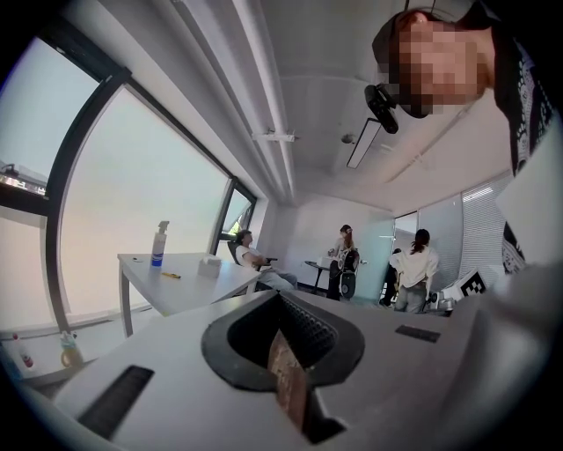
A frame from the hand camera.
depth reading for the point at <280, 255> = 318 centimetres
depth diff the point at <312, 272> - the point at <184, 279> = 244 centimetres
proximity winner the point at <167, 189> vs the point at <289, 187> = the point at <167, 189>
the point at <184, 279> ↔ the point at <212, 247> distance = 119 centimetres
